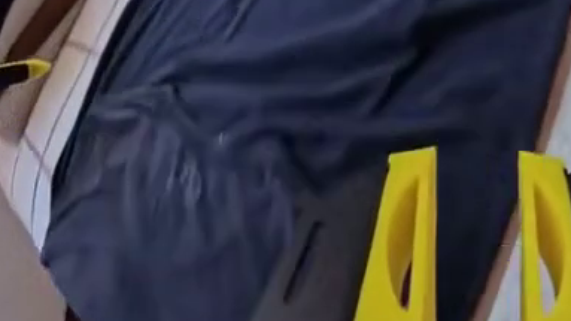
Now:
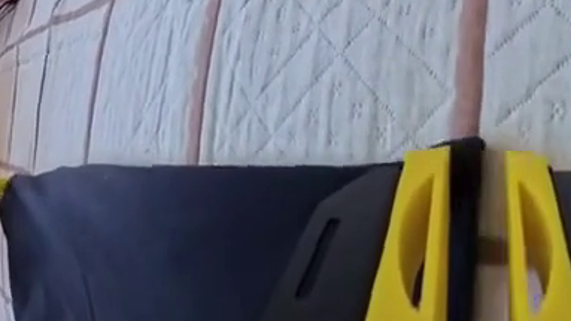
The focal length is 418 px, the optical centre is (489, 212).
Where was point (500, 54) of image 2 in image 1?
out of view
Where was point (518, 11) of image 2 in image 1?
out of view
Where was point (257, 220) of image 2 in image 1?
[357, 162]
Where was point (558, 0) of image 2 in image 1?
out of view
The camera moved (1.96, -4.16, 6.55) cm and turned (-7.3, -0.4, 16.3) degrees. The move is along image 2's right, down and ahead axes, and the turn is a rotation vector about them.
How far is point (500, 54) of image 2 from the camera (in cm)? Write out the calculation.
Match in image 1: out of view, so can't triangulate
Estimated depth ≈ 15.1 cm
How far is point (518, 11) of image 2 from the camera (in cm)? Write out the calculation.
Match in image 1: out of view, so can't triangulate
Estimated depth ≈ 14.9 cm
